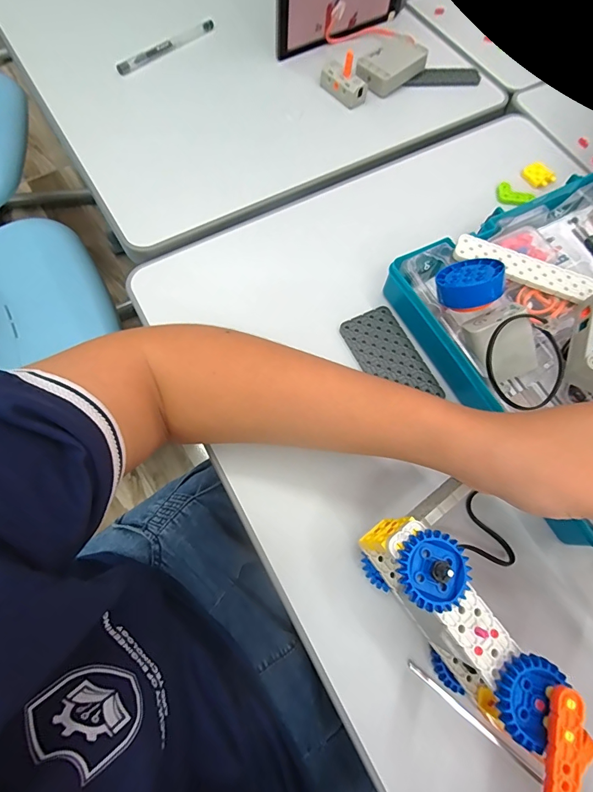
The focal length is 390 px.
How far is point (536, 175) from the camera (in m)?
0.410
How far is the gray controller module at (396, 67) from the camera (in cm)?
47.1
